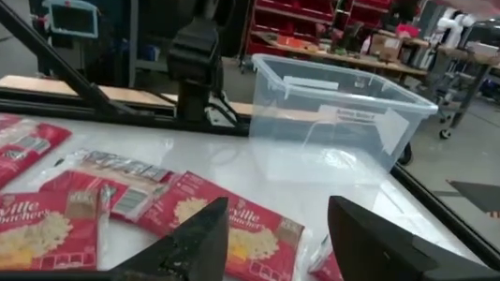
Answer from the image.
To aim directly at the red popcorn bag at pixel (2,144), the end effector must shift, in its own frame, down.
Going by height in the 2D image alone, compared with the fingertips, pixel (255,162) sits higher.
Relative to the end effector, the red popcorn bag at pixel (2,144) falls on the left.
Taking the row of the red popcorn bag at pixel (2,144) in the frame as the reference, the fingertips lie below it.
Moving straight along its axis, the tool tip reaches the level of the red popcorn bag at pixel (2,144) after 0.241 meters.
